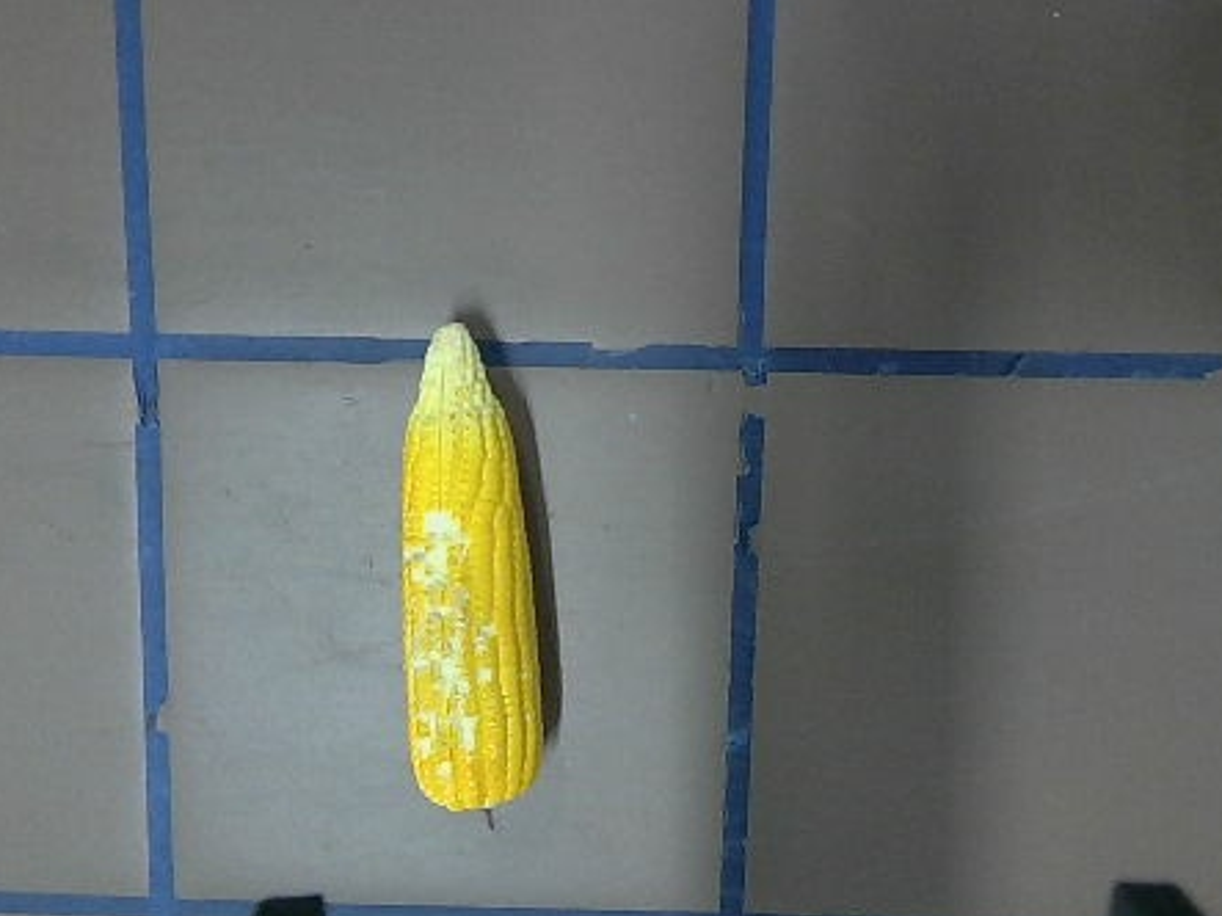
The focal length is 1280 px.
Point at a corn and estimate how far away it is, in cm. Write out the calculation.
Pixel: (464, 575)
Endpoints: (449, 324), (480, 806)
Apparent span = √((480 - 449)² + (806 - 324)²) = 483 px
Physical span ≈ 18.2 cm
Distance = focal length × physical span / apparent span = 1280 × 18.2 / 483 = 48.2 cm
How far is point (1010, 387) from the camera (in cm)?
50.0
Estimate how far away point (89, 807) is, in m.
0.534
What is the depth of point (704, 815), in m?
0.531
